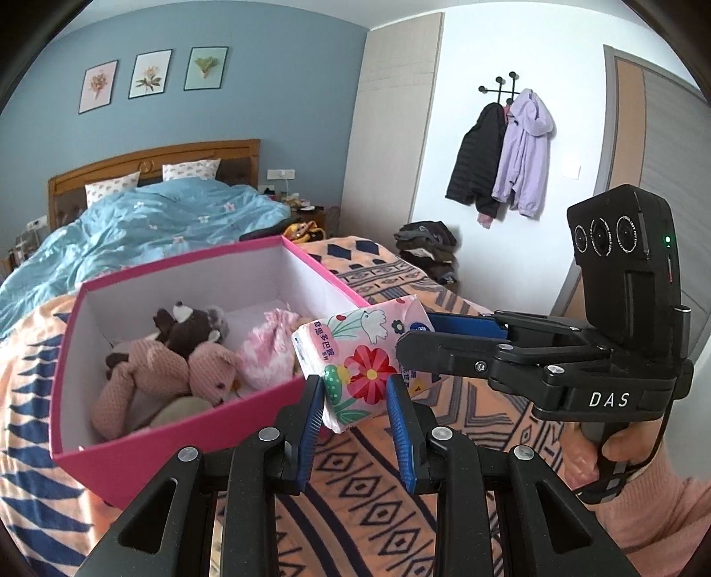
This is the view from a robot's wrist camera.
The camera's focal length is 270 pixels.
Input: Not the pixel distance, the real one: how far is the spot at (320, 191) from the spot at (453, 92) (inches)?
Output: 56.8 in
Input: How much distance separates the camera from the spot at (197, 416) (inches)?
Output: 5.1 in
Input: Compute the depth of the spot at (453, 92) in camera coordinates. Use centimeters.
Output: 125.2 cm
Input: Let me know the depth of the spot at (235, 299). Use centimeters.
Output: 36.6 cm
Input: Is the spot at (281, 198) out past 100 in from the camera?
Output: no
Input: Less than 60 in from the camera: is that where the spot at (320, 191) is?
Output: no
